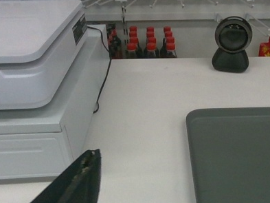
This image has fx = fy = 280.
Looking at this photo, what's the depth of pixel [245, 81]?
640mm

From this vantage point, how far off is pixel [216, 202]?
362mm

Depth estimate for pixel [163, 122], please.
527mm

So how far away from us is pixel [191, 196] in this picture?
377mm

